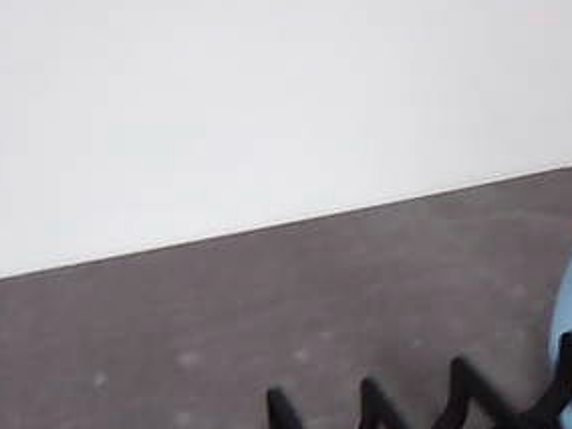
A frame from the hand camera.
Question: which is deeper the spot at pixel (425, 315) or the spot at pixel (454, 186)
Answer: spot at pixel (454, 186)

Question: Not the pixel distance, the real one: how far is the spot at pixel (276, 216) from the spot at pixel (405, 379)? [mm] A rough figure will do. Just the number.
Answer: 282

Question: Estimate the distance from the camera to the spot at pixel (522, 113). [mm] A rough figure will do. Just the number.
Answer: 880

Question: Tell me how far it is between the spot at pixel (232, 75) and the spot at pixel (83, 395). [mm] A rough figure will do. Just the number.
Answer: 315

